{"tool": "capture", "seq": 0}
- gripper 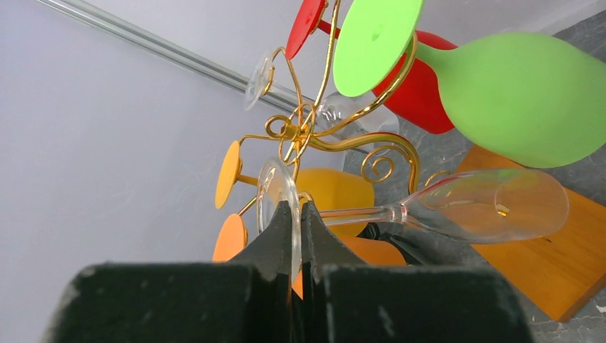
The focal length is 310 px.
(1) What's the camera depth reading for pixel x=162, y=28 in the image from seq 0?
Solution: 65.9 centimeters
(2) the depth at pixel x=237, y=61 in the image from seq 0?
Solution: 71.1 centimeters
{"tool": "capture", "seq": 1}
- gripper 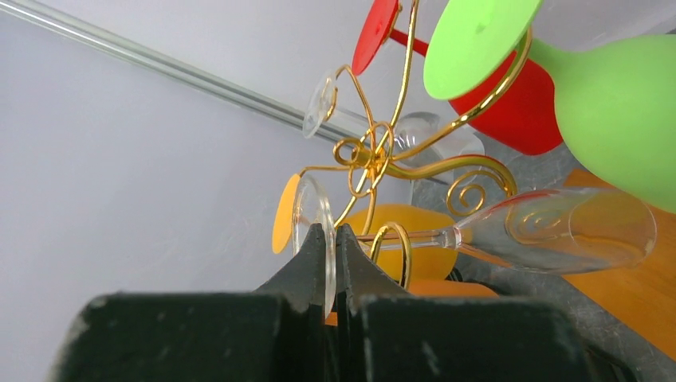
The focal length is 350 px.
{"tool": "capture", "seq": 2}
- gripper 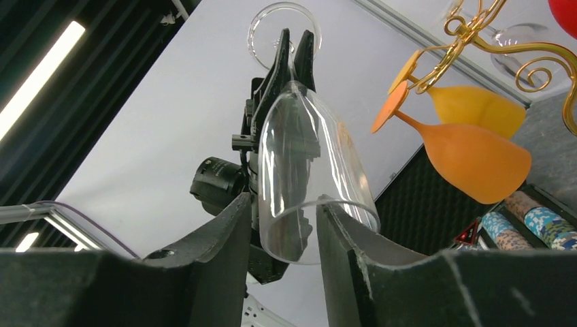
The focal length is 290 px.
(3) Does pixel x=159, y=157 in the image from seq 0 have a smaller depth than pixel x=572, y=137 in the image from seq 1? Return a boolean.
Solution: false
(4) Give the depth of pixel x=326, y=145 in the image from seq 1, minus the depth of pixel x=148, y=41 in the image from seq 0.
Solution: 13.4 centimeters
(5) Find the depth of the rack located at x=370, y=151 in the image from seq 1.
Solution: 23.9 centimeters
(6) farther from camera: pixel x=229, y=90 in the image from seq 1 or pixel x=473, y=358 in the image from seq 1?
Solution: pixel x=229, y=90 in the image from seq 1
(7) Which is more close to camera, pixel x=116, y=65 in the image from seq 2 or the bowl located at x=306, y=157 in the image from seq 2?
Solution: the bowl located at x=306, y=157 in the image from seq 2
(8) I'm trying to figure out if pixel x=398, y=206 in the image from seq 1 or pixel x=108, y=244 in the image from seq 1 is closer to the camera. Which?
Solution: pixel x=398, y=206 in the image from seq 1
